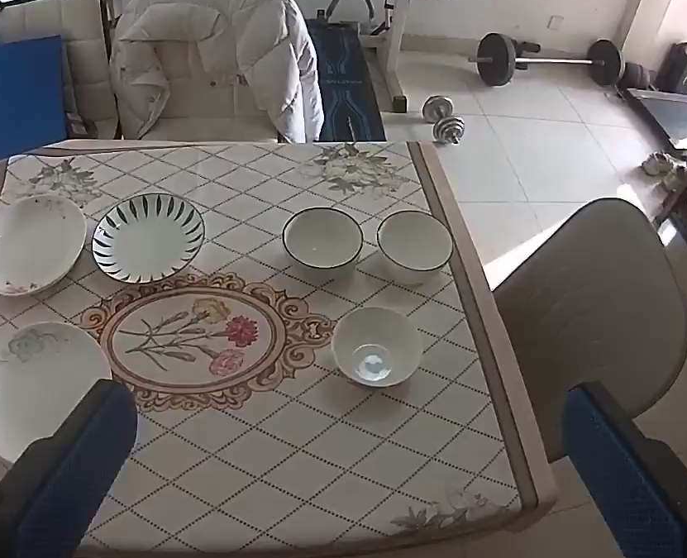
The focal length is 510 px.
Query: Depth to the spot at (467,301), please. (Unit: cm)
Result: 77.4 centimetres
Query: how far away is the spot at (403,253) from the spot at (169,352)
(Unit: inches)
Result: 15.0 inches
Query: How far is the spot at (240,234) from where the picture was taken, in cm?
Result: 81.0 centimetres
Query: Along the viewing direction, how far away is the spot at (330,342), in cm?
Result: 71.3 centimetres
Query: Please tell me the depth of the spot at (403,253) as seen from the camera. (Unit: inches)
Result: 31.1 inches
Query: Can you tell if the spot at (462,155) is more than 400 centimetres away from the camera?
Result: no
